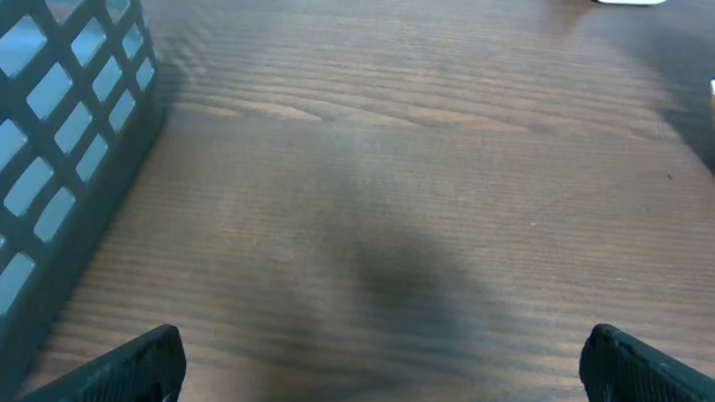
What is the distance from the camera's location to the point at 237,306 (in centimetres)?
22.4

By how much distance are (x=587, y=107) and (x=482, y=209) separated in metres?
0.14

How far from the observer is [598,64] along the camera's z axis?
35.3 cm

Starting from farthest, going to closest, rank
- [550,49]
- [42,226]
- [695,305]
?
[550,49] → [695,305] → [42,226]

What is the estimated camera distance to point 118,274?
0.769 ft

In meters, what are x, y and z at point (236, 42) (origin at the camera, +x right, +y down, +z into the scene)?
(-0.105, -0.138, 0.362)

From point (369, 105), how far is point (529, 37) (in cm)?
17.9

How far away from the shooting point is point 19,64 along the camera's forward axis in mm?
169

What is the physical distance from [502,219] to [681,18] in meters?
0.34

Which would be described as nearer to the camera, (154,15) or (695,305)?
(695,305)

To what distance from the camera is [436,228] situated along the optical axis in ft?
0.83

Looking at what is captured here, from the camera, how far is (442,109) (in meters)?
0.32

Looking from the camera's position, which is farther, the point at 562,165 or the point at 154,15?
the point at 154,15

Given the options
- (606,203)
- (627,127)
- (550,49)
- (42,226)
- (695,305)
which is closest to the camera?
(42,226)

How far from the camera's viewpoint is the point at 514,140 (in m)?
0.30

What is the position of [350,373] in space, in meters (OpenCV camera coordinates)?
(-0.003, 0.087, 0.204)

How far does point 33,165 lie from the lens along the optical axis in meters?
0.18

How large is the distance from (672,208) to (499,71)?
169 millimetres

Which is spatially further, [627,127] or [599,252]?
[627,127]

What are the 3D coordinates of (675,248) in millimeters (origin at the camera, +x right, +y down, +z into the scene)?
(200, 30, 245)

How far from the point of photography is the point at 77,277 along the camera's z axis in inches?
9.05

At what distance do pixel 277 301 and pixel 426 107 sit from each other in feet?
0.60

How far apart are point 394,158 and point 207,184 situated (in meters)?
0.13
